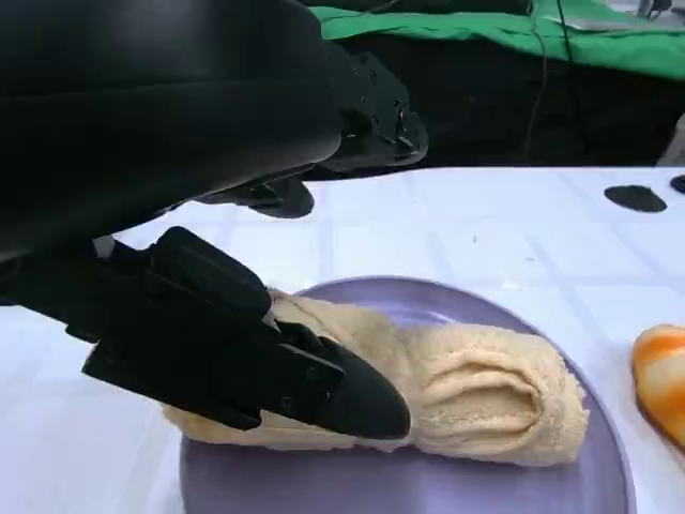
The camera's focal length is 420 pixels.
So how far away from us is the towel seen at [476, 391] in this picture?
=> 0.17 metres.
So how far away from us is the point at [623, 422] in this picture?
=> 0.22 metres.
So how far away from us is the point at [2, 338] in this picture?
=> 0.27 metres.
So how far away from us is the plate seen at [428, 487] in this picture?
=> 0.19 metres.
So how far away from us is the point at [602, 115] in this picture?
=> 0.73 metres.
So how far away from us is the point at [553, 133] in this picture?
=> 0.76 metres.
